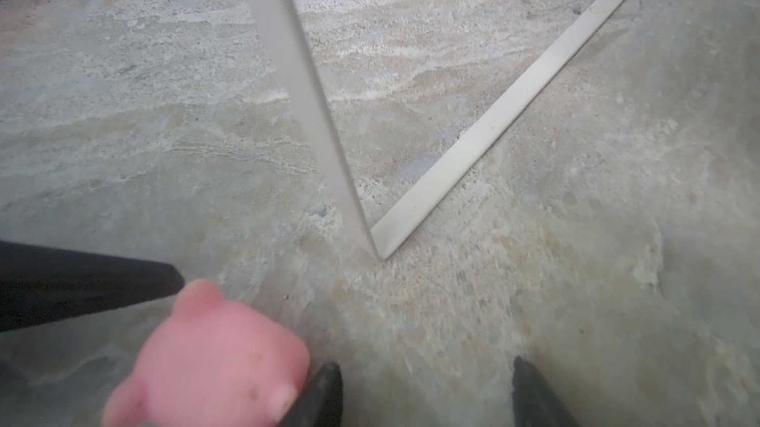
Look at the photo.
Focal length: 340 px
the pig at (215, 383) L/R: Left
